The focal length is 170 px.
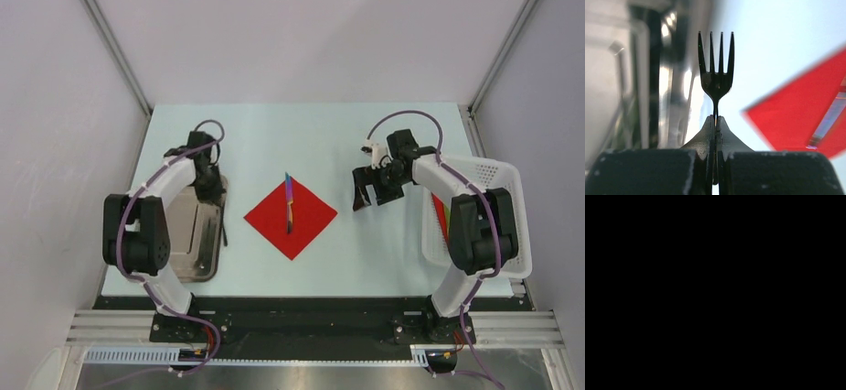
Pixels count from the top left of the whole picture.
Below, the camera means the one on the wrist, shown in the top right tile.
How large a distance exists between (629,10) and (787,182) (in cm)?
17.3

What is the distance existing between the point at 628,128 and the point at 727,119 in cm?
12.8

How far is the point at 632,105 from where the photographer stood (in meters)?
0.198

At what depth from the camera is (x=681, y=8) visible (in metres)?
0.151

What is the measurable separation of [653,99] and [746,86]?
0.365 ft

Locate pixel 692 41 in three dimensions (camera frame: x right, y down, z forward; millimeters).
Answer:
(-23, -55, 167)

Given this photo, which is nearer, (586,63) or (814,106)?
(586,63)

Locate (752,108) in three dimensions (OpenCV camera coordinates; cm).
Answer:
(4.8, 1.4, 22.0)

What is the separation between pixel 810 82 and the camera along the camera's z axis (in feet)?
0.681

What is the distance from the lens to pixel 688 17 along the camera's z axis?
15.5 centimetres

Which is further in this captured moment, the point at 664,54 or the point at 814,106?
the point at 814,106

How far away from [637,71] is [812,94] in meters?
0.215

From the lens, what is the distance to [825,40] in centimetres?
18.1

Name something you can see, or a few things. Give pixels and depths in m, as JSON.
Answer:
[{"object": "fork", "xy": [716, 77], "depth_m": 0.129}]

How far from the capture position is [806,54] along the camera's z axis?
188 millimetres

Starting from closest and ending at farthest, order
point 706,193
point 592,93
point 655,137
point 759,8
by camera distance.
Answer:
point 706,193, point 759,8, point 592,93, point 655,137

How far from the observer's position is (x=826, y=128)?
0.257 meters

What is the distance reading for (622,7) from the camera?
0.479 feet
